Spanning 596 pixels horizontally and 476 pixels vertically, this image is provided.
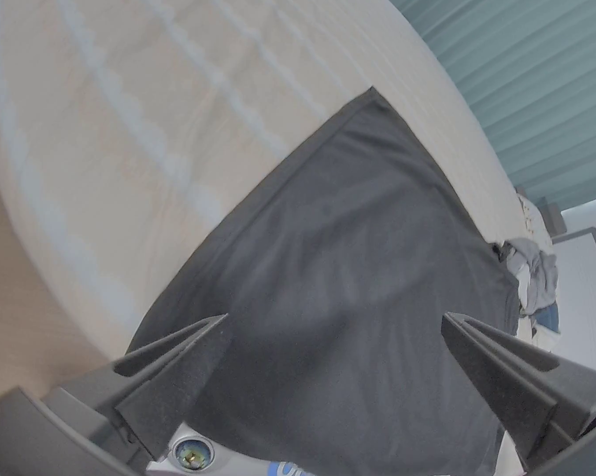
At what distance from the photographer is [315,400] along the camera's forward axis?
13.9 cm

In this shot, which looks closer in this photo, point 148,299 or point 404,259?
point 148,299

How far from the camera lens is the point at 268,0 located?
20.6 centimetres

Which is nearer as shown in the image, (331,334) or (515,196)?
(331,334)

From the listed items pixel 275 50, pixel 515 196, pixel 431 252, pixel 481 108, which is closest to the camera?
pixel 275 50

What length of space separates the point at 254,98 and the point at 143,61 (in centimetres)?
9.4

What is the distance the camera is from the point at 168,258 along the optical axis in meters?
0.12

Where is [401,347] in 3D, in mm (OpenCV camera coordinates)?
(91, 103, 188)

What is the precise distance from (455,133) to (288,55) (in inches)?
20.30

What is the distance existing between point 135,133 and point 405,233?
251mm

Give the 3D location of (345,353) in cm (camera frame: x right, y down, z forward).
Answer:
(3.2, 8.5, 15.8)

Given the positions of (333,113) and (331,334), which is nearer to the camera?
(331,334)

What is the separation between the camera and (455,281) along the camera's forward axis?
0.877ft

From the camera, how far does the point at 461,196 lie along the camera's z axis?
14.27 inches

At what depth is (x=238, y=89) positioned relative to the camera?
164 mm

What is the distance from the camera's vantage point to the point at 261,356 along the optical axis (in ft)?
0.43

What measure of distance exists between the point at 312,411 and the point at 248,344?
6.7 cm

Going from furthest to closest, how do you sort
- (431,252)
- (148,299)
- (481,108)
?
(481,108)
(431,252)
(148,299)

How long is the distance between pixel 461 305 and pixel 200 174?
1.115 feet

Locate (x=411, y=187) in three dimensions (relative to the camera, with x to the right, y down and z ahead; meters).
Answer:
(0.141, -0.062, 0.258)

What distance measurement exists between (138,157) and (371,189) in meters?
0.20

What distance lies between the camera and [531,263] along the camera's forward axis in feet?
1.45

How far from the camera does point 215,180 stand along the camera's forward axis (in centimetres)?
14.3
